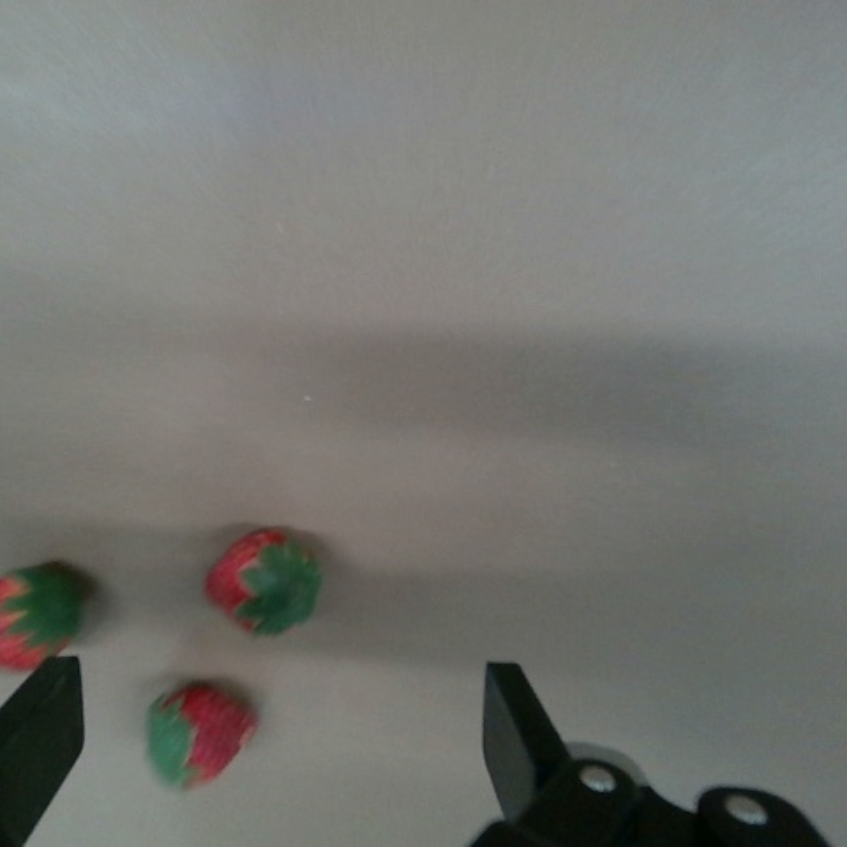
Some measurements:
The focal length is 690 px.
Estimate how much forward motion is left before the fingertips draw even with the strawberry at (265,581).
4.0 centimeters.

